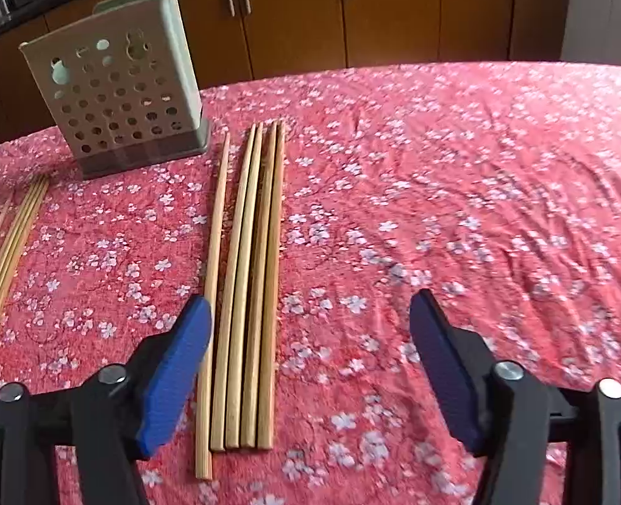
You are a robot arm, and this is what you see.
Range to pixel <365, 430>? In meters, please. 0.157 m
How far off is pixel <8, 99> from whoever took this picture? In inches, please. 44.2 in
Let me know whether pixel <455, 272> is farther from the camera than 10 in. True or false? False
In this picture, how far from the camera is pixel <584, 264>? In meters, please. 0.193 m
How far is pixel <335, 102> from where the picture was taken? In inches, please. 13.5 in
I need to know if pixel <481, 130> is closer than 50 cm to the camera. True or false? True
